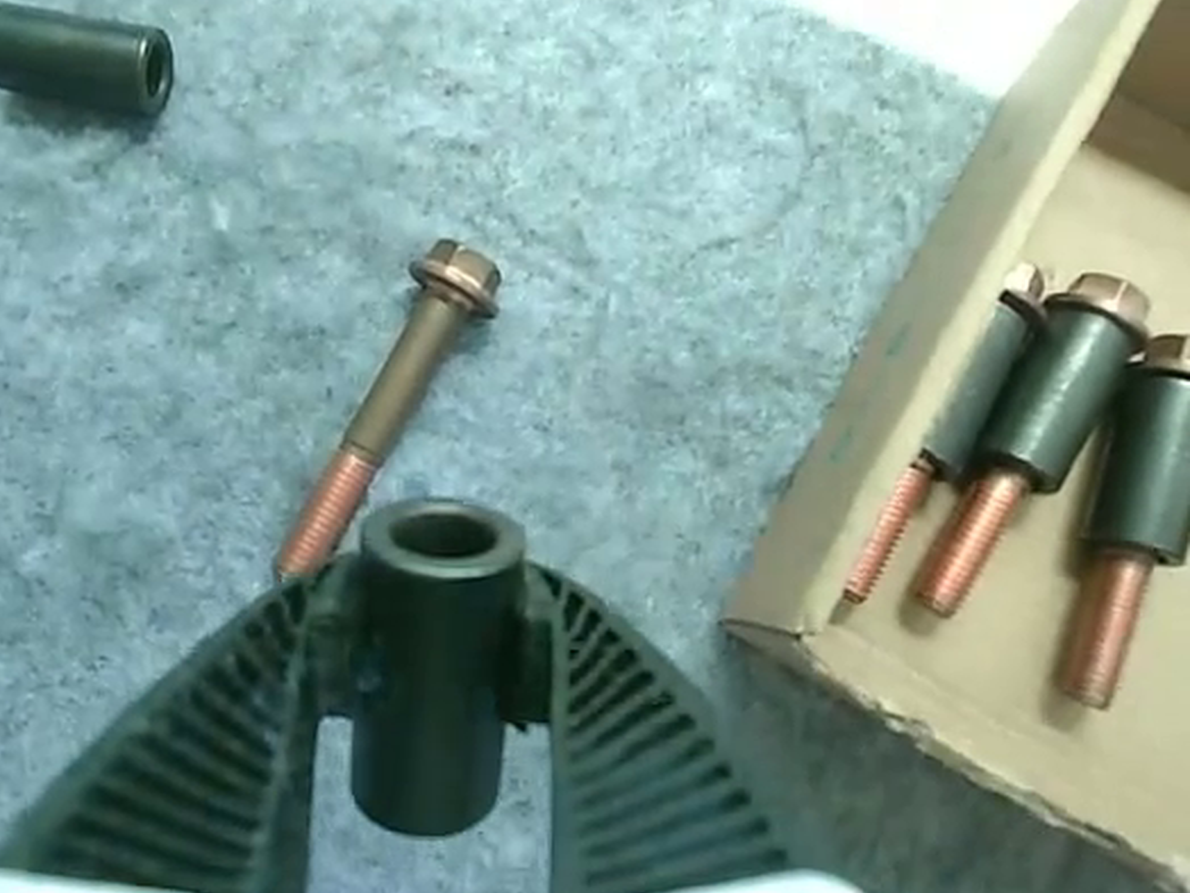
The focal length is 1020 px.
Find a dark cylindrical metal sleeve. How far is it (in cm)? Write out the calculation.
Pixel: (42, 53)
Edge pixels: (70, 100), (83, 19)
Size in pixels = sqrt((83 - 70)^2 + (100 - 19)^2) = 82 px
True size: about 1.6 cm
Distance from the camera = focal length * true size / size in pixels = 1020 * 1.6 / 82 = 19.9 cm
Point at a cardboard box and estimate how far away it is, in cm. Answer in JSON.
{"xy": [1107, 219], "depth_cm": 22.3}
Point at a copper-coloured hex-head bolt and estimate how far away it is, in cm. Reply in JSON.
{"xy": [455, 276], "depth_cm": 20.3}
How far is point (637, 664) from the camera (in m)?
0.11
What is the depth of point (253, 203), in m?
0.22
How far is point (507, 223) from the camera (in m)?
0.22
